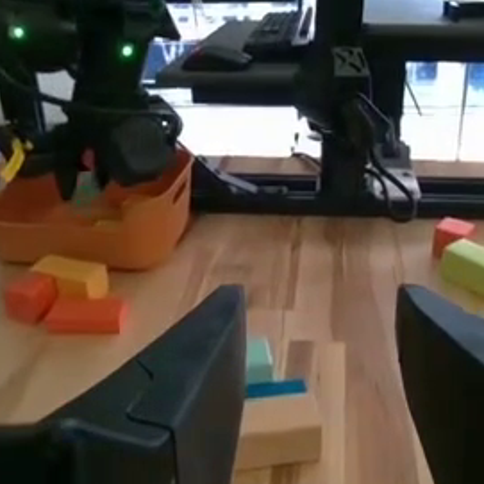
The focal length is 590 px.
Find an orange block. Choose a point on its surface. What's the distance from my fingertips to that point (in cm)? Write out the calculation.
Where the fingertips would meet: pixel (331, 307), depth ≈ 10.9 cm
Orange block: pixel (31, 293), depth ≈ 47.7 cm
Forward = object depth - fingertip depth = 47.7 - 10.9 = 36.8 cm
Right of the fingertips ≈ -21.1 cm
Down from the fingertips ≈ 5.2 cm
Straight-line distance = √(forward² + right² + down²) = √(36.8² + (-21.1)² + 5.2²) = 42.7 cm
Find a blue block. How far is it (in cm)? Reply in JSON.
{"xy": [292, 386], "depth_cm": 38.6}
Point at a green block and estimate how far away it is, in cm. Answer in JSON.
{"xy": [259, 361], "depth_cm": 39.5}
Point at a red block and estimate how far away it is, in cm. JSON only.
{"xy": [450, 231], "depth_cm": 55.3}
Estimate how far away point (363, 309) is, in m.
0.50
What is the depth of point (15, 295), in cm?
48.0
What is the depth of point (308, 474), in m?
0.35
